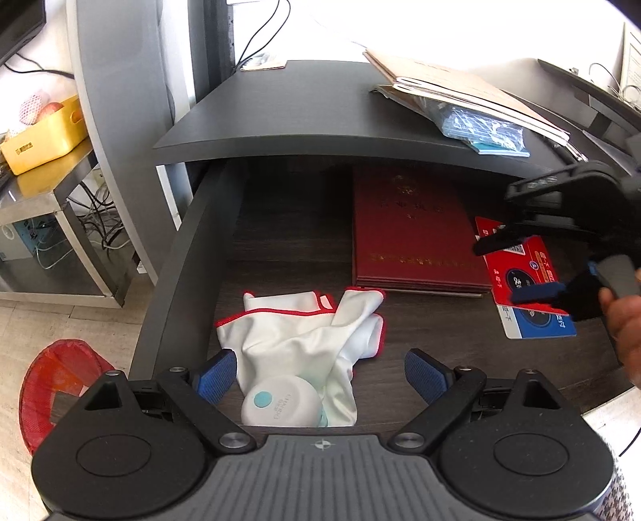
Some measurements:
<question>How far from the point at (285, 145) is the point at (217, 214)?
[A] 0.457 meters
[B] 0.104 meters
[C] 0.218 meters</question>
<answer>B</answer>
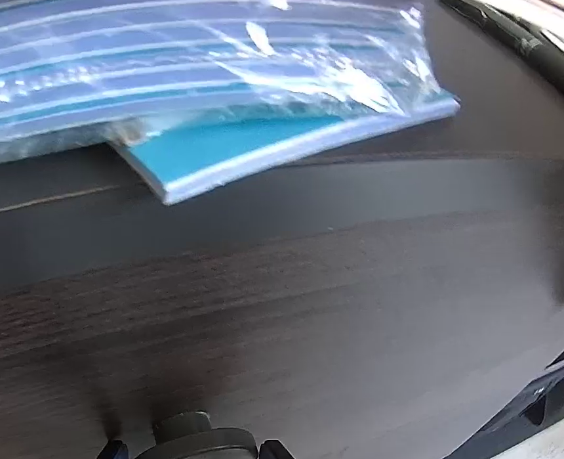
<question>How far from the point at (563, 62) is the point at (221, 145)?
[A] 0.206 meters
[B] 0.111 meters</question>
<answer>A</answer>
